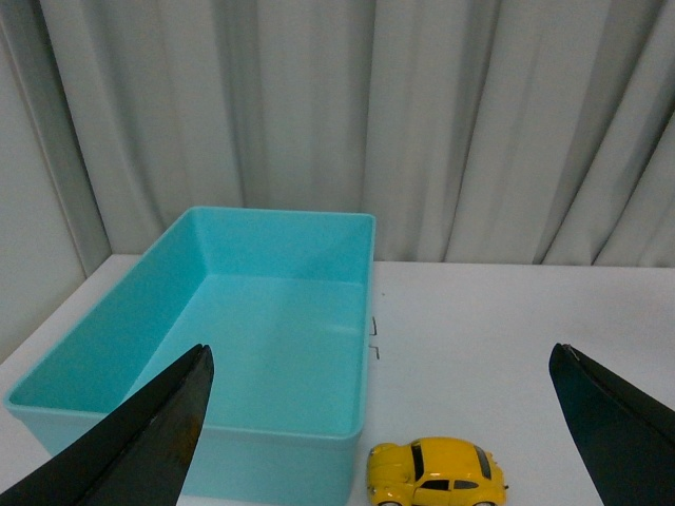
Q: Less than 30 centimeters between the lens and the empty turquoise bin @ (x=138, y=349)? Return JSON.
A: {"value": false}
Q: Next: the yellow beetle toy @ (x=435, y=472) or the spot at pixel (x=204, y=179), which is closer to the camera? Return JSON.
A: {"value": "yellow beetle toy @ (x=435, y=472)"}
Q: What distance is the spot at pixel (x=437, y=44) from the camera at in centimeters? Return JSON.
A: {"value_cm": 45.3}
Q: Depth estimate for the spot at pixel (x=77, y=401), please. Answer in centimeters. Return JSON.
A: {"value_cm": 33.4}
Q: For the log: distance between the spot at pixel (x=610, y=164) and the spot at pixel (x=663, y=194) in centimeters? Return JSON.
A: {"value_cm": 9.3}
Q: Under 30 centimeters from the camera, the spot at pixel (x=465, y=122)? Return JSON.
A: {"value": false}
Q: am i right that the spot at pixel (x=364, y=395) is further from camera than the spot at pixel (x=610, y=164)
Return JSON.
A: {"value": false}
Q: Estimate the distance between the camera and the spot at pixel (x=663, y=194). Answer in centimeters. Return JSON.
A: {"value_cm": 54.0}
